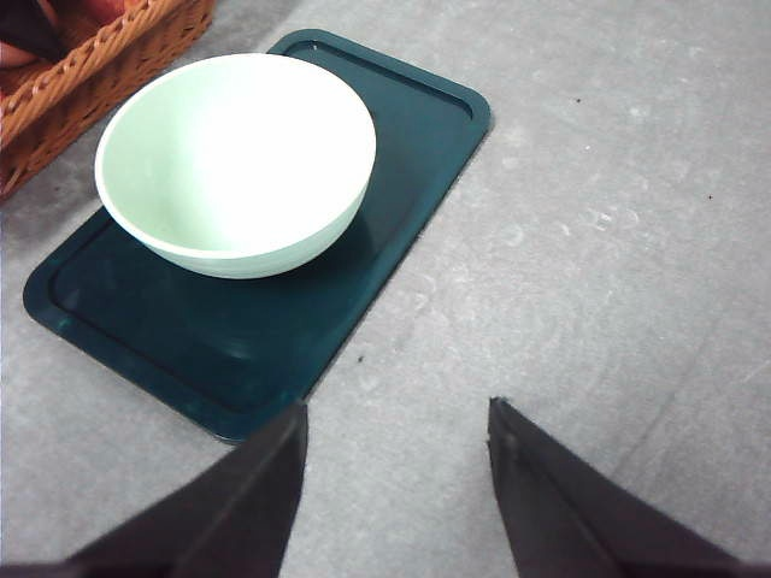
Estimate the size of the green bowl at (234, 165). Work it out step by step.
True size ≈ 12.8 cm
Edges: (95, 166), (371, 166)
Size in pixels = 371 − 95 = 276 px
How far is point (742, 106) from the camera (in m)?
0.378
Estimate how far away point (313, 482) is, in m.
0.250
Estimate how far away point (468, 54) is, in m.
0.397
